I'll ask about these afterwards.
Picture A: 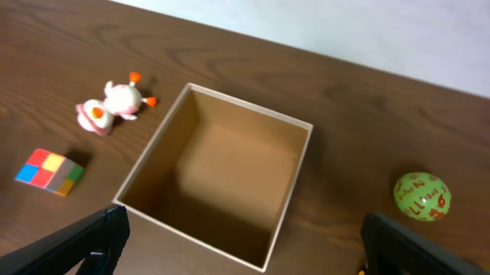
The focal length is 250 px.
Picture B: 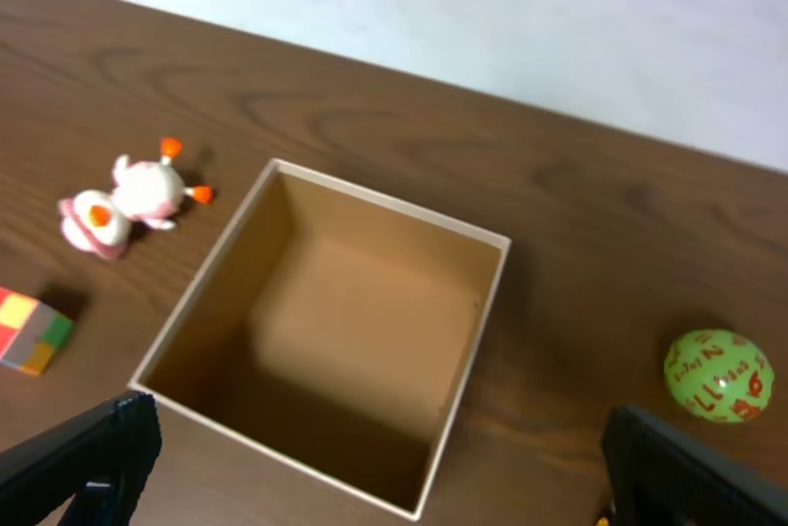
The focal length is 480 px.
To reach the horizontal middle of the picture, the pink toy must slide right.
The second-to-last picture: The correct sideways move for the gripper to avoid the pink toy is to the right.
